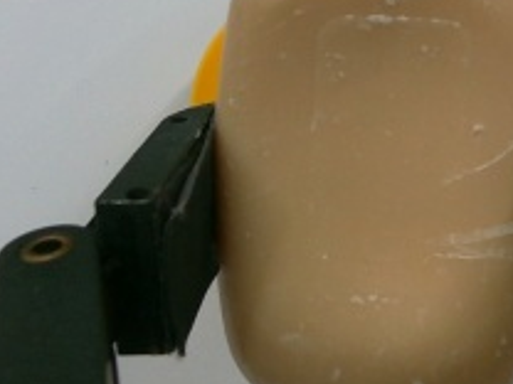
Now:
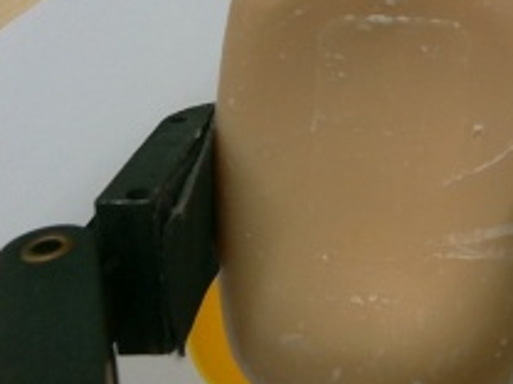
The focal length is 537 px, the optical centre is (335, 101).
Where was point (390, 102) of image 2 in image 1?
moved
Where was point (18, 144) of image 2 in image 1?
[50, 29]
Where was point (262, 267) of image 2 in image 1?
moved
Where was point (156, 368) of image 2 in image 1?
hidden
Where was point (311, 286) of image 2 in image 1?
moved
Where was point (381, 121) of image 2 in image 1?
moved
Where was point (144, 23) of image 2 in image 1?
out of view
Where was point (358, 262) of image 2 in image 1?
moved
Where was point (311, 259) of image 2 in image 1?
moved
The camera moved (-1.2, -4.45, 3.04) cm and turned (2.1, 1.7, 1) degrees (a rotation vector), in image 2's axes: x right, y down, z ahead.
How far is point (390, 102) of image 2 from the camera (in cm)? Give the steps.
Match in image 1: it moved, so can't triangulate
Estimated depth ≈ 7.9 cm
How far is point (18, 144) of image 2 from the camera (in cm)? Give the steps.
Match in image 1: (50, 29)
Lens distortion: small
Corrected for the turn = (50, 29) rotated by (-2.1, -1.7, -1) degrees = (29, 53)
Disparity in y = 53 - 144 = -91 px
Pixels from centre = 53 - 101 = -48 px
Depth = (focal length · move down - pixels from centre · move ahead) / disparity = (537 · (-4.45) - (-48) · 3.04) / (-91) = (-2389.65 - (-145.92)) / (-91) = -2243.73 / (-91) = 24.7 cm
